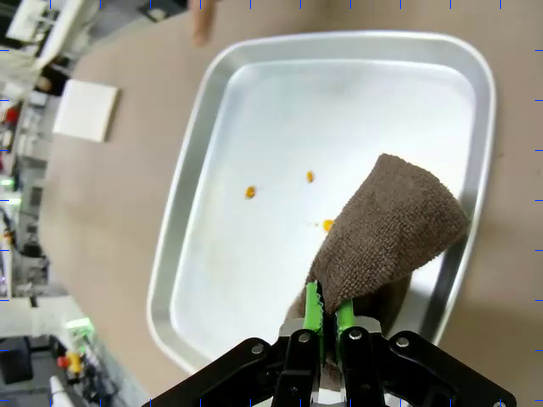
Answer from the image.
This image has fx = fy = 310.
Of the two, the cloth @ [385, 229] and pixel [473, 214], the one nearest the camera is the cloth @ [385, 229].
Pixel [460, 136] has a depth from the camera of 19.2 cm.
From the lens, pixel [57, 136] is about 76.1 cm away.
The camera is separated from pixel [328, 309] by 11.6 cm.
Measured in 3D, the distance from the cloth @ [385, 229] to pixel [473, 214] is 10.7 cm.
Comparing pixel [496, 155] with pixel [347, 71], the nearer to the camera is pixel [496, 155].
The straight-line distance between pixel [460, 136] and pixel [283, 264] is 18.0 cm.
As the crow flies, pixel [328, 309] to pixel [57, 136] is 95.5 cm.
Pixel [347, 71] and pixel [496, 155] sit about 14.6 cm from each other.
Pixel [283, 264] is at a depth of 27.0 cm.
